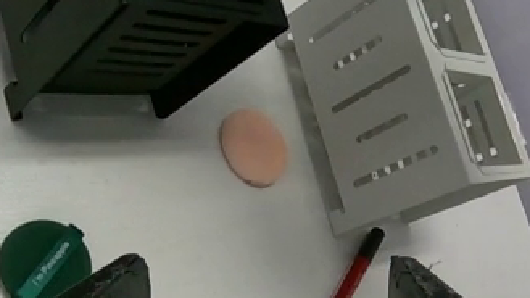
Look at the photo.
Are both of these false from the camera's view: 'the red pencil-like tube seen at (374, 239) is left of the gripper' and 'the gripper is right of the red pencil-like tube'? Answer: yes
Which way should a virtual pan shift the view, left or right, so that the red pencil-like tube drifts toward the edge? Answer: left
